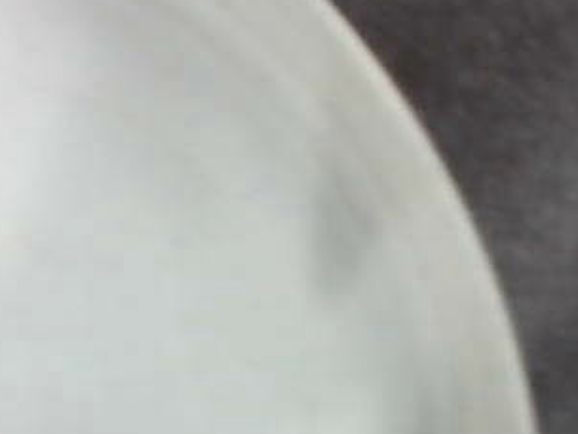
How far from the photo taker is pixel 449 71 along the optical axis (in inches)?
4.85

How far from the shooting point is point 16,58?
0.149 m

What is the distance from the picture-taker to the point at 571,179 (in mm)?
120

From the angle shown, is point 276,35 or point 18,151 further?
point 18,151

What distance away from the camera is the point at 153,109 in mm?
141

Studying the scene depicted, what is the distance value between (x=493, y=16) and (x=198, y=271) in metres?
0.063

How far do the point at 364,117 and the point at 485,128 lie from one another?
18 millimetres

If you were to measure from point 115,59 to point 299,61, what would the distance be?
3.0 centimetres

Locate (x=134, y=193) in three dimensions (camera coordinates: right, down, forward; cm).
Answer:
(-2.5, -0.4, 14.7)

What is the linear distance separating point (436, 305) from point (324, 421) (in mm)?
29

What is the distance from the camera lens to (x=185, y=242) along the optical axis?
14.6 centimetres

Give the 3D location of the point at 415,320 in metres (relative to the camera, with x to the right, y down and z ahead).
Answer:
(0.019, 0.016, 0.131)

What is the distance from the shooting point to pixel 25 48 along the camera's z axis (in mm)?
148

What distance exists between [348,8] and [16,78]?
2.26 inches

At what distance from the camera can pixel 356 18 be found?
12.7 centimetres

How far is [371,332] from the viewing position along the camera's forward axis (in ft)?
0.438

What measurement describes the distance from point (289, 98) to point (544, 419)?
6.3cm

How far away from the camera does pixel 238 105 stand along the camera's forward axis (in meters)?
0.135

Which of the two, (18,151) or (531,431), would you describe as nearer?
(531,431)

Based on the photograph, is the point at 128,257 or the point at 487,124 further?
the point at 128,257

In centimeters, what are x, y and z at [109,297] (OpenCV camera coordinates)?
(-3.1, 1.4, 15.6)
